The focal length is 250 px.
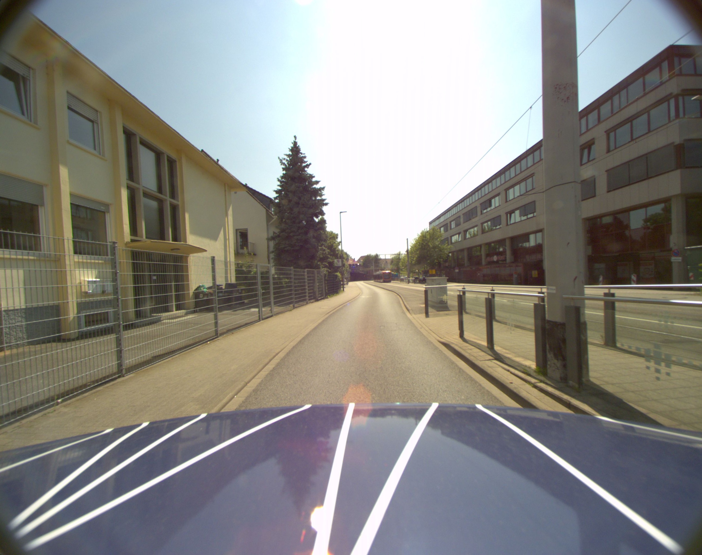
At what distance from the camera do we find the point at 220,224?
13924mm

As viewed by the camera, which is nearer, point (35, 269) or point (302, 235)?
point (35, 269)

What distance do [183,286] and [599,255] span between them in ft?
115

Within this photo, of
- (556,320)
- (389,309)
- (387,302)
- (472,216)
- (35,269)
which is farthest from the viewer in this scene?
(472,216)

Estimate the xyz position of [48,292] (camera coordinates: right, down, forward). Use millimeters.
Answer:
(-7375, 302, 5991)

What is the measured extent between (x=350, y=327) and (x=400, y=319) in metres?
2.36

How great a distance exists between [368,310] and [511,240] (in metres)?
34.8

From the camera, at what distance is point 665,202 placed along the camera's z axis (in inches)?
747

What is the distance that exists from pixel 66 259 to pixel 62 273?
360 mm

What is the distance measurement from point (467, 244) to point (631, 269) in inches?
1040

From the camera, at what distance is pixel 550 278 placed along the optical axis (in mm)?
2953

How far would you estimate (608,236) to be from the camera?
23657 millimetres

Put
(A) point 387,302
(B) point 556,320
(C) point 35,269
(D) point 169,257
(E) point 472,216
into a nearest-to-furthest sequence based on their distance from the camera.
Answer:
(B) point 556,320, (C) point 35,269, (D) point 169,257, (A) point 387,302, (E) point 472,216

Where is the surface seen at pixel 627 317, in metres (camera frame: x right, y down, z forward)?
(9.18, 1.24, 8.23)

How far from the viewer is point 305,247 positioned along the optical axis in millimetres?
18261

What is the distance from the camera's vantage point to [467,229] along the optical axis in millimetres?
50833

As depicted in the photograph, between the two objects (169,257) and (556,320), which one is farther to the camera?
(169,257)

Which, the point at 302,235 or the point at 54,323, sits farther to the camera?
the point at 302,235

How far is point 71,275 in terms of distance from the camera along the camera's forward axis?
6442 millimetres

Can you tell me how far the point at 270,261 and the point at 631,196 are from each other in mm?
30791

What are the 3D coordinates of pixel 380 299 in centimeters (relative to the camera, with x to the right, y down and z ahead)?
(233, 155, 2056)

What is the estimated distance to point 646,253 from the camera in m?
20.6

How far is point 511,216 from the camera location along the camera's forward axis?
37746 millimetres
